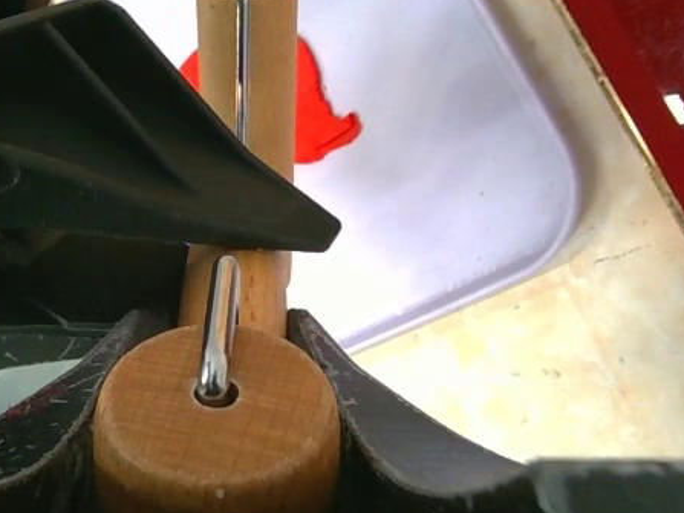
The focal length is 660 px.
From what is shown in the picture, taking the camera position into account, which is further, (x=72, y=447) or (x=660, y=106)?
(x=660, y=106)

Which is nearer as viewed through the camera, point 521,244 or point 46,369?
point 521,244

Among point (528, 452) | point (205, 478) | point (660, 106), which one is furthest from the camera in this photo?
point (528, 452)

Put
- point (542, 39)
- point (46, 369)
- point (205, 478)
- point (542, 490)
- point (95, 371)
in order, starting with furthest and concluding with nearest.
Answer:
point (46, 369), point (542, 39), point (95, 371), point (205, 478), point (542, 490)

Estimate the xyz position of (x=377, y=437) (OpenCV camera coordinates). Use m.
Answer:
(0.004, 0.022, 0.082)

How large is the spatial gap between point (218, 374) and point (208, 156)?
0.07m

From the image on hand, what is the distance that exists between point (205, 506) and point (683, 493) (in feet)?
0.15

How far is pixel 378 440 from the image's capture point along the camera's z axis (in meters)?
0.08

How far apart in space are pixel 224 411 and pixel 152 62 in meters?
0.10

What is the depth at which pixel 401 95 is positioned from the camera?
274 mm

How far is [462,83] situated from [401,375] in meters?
0.13

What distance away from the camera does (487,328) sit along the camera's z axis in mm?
273

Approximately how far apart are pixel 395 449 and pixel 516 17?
20.5cm

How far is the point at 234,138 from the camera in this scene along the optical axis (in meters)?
0.15

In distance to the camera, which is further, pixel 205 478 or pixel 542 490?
pixel 205 478

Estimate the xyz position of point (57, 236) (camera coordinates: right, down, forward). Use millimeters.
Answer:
(-71, -5, 157)

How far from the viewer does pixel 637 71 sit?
22.0 centimetres

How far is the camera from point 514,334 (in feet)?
0.88

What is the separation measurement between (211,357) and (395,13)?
21.3 cm

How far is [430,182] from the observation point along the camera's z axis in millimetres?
274

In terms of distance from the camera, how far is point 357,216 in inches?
11.73

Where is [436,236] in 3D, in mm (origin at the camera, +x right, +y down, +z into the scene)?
(37, -8, 276)

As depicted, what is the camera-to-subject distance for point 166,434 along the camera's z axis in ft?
0.27
